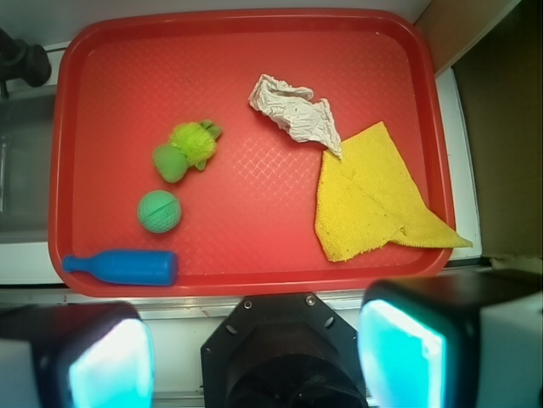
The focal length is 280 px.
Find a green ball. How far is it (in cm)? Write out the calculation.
Position in the image: (160, 211)
Edge pixels: (159, 189), (159, 233)
Size in the image = 233 - 189 = 44 px
True size: about 4.0 cm
Depth = focal length * true size / size in the image = 280 * 4.0 / 44 = 25.5 cm
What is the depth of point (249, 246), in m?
0.281
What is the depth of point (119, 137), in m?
0.290
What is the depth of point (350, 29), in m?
0.309
